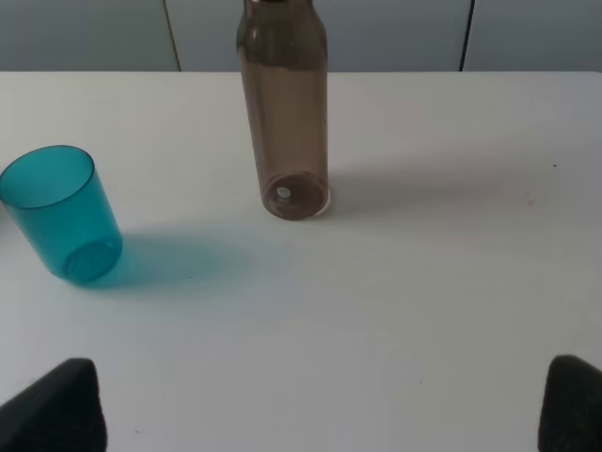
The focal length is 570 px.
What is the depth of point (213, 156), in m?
0.561
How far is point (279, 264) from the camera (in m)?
0.476
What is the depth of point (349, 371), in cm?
41.2
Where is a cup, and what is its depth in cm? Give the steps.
Pixel: (78, 230)
Opposite edges: (29, 152), (105, 272)
Apparent span = sqrt((105 - 29)**2 + (272 - 152)**2) = 142 px
Actual span ~ 10.9 cm
Depth = focal length * actual span / apparent span = 570 * 10.9 / 142 = 43.8 cm
